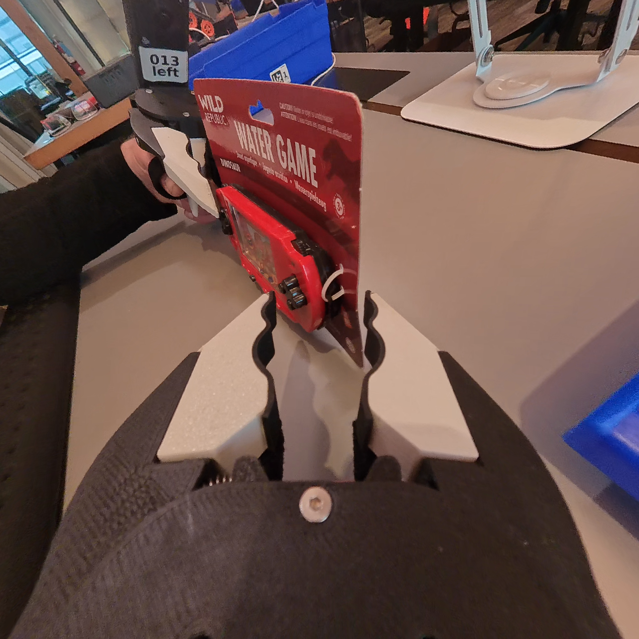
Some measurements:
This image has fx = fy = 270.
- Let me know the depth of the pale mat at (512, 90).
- roughly 29.8 centimeters
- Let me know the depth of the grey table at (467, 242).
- roughly 21.6 centimeters
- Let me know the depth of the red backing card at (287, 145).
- roughly 12.4 centimeters
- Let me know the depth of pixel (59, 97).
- roughly 379.4 centimeters
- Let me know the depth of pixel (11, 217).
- roughly 31.1 centimeters
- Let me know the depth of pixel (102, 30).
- roughly 429.5 centimeters
